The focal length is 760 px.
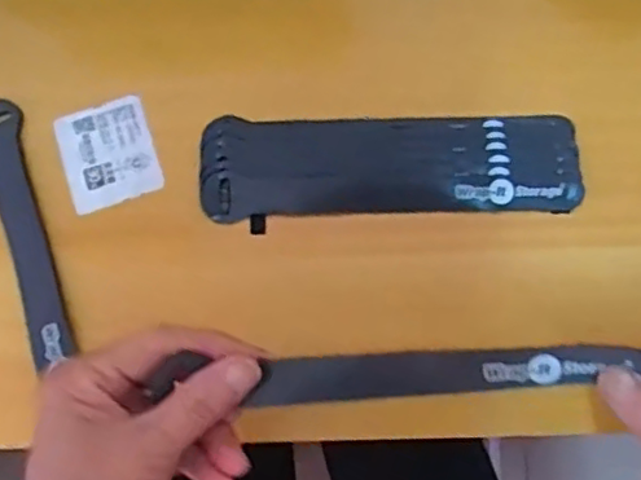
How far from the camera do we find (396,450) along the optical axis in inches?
19.75

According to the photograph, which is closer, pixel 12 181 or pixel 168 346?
pixel 168 346

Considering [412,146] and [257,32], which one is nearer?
[412,146]

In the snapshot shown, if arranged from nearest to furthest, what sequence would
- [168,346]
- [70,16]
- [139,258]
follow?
[168,346] < [139,258] < [70,16]

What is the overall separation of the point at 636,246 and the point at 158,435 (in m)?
0.256

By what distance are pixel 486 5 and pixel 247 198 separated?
183mm

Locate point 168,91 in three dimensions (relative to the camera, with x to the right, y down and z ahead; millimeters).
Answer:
(-87, -86, 443)

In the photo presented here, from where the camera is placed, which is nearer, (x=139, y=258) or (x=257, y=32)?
(x=139, y=258)

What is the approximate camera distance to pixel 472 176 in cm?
39.8

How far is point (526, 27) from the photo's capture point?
0.432 meters

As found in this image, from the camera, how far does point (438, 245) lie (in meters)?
0.392

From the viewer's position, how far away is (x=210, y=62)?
0.451 metres

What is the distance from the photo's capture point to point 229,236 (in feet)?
1.339

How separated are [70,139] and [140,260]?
8.3 centimetres

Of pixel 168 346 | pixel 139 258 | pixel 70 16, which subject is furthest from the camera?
pixel 70 16

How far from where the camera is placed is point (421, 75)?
438mm

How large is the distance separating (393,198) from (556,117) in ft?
0.332

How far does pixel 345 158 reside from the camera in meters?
0.414

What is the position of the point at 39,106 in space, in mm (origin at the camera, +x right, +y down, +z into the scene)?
(-156, -75, 435)

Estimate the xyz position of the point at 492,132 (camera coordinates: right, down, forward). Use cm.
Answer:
(9.4, -5.8, 40.4)

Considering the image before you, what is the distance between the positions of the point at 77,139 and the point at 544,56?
26.8 cm

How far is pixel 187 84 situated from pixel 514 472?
0.605 meters

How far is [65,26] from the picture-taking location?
1.469 ft
